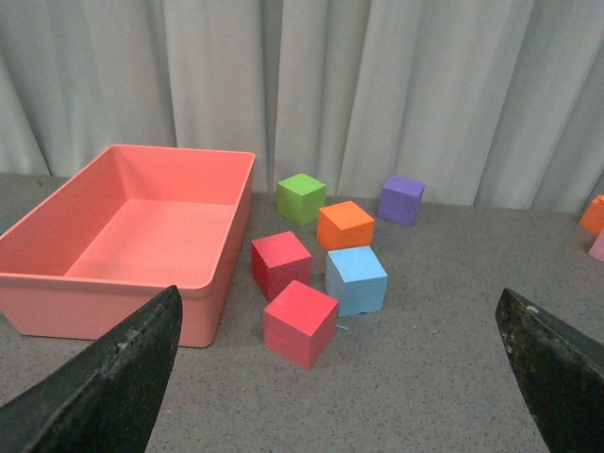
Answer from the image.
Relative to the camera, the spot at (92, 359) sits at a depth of 3 inches.
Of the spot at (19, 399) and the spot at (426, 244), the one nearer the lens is the spot at (19, 399).
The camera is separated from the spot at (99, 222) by 23 inches.
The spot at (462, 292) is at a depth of 21 inches.
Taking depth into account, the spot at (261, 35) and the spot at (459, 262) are 19 inches apart.
